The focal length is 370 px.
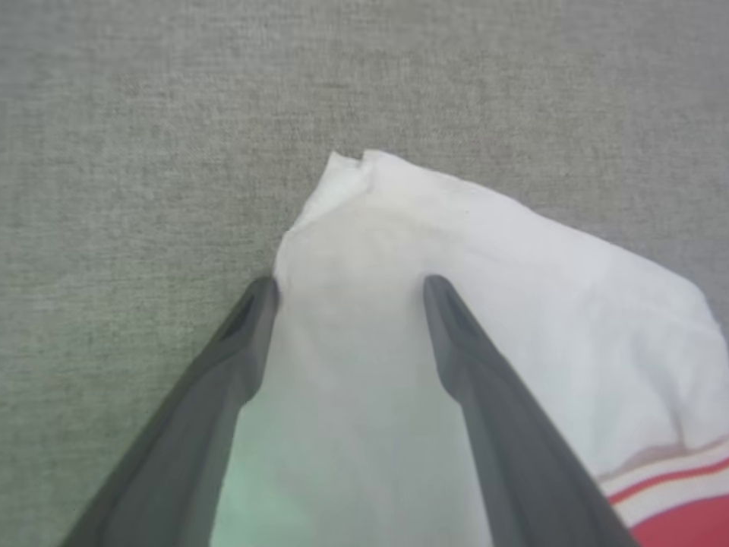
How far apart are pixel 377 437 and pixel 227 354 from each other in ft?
0.172

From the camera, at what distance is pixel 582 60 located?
0.432 ft

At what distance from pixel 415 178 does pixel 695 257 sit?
112 mm

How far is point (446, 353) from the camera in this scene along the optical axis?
0.084m

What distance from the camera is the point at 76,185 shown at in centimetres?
10.0

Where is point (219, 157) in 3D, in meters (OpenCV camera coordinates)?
(-0.042, -0.034, 0.107)

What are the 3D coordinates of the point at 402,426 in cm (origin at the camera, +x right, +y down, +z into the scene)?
(1.1, 4.3, 10.6)

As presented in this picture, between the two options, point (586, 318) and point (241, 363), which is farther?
point (586, 318)

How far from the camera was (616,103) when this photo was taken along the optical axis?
5.22 inches

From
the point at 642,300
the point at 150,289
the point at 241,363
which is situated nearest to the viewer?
the point at 241,363

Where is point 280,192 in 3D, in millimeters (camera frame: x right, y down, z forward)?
(-25, -24, 109)

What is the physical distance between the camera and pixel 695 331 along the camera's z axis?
12.6 cm

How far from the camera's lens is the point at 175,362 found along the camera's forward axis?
3.99 inches

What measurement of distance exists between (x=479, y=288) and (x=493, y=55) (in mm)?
81

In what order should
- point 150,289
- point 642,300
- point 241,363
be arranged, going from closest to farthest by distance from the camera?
1. point 241,363
2. point 150,289
3. point 642,300

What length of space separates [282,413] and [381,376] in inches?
1.14

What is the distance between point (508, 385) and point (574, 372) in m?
0.060

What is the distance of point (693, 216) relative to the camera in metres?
0.135

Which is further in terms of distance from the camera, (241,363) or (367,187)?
(367,187)

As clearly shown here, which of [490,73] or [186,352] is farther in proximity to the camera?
[490,73]

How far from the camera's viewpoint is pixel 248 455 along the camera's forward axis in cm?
10.4

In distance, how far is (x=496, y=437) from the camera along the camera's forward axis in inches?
2.51

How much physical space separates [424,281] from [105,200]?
0.092m
